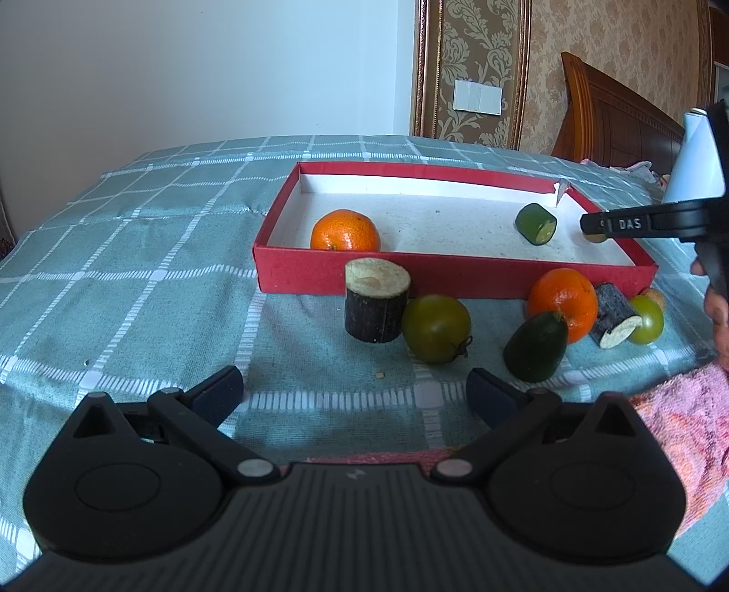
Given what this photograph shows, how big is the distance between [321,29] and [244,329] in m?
0.819

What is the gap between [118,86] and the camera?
0.573 m

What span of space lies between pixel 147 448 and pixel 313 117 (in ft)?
2.882

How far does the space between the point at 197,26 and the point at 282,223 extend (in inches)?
28.48

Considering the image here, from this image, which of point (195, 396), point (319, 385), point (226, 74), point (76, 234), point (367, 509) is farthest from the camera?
point (226, 74)

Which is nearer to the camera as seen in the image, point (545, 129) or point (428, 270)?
point (428, 270)

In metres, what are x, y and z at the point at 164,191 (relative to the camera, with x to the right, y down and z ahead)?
(-0.240, -0.121, 0.365)

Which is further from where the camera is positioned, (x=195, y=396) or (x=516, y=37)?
(x=516, y=37)

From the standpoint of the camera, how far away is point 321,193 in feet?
1.122

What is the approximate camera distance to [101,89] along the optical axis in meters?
0.556

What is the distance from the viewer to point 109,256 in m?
0.241

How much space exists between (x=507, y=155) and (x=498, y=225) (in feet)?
1.208

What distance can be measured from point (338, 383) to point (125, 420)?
10.0 centimetres

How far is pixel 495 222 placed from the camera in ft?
0.993

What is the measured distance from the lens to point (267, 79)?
0.701 metres

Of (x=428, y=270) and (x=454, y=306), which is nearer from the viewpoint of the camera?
(x=454, y=306)

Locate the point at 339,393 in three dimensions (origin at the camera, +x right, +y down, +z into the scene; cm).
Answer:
(-0.7, 4.8, 14.8)

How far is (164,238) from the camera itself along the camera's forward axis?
0.869 ft

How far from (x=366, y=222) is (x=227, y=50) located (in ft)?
2.457

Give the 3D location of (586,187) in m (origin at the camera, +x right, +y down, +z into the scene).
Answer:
(0.398, -0.172, 0.467)

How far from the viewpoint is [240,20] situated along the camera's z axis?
58.9 cm

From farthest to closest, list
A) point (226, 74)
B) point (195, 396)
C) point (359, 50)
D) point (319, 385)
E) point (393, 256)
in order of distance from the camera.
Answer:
point (359, 50) > point (226, 74) > point (393, 256) > point (319, 385) > point (195, 396)

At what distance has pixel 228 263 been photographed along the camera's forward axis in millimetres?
232
